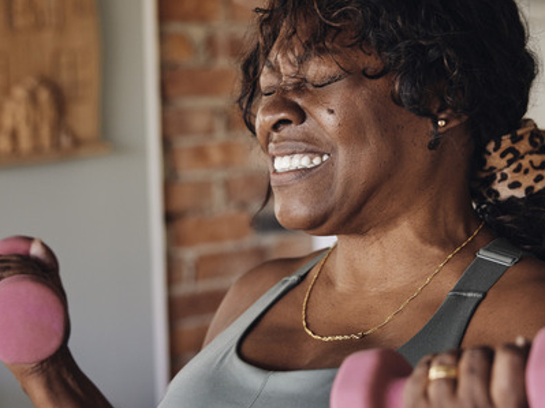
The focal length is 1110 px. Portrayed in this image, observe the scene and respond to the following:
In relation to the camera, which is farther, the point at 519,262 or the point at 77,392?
the point at 77,392

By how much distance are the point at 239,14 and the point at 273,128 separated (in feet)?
4.85

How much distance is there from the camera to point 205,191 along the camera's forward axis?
2434 mm

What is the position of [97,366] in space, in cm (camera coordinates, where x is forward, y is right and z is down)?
(231, -36, 33)

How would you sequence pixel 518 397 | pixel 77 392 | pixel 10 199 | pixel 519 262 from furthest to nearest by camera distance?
pixel 10 199, pixel 77 392, pixel 519 262, pixel 518 397

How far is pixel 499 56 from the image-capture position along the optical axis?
1.01 m

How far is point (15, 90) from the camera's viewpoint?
2078 mm

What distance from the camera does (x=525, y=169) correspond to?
1.06 m

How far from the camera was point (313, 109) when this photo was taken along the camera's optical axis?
99 centimetres

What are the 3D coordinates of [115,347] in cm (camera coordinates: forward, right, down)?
(234, -33, 30)

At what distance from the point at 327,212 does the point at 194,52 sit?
4.75 feet

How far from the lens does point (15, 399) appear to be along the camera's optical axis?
2182mm

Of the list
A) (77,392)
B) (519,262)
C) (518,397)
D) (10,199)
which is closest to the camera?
(518,397)

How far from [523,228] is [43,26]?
129 centimetres

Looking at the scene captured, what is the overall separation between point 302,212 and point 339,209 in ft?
0.11

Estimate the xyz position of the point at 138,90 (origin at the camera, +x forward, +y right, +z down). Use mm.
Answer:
(2333, -277, -235)

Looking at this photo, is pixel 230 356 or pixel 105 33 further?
pixel 105 33

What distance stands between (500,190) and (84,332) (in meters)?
1.38

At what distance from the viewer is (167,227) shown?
2399mm

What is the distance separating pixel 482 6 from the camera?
1.01 metres

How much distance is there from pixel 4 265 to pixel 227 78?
1338 millimetres

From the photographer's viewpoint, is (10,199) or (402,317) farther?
(10,199)

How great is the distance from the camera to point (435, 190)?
1045 millimetres
